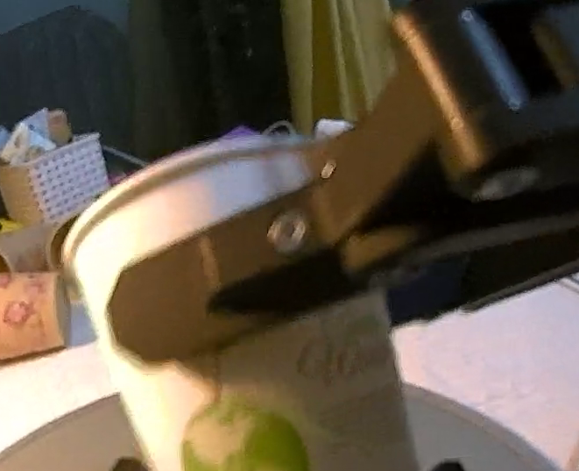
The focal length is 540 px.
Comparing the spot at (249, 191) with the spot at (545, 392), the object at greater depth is the spot at (545, 392).
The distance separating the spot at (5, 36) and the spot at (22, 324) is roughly fifty-nine centimetres.
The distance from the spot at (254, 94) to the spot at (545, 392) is one hundred five centimetres.
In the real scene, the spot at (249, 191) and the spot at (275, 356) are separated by three centimetres, point to point.
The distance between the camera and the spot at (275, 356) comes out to nine centimetres.
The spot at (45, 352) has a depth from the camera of thirty-six centimetres.
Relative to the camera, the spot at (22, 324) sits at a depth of thirty-three centimetres.
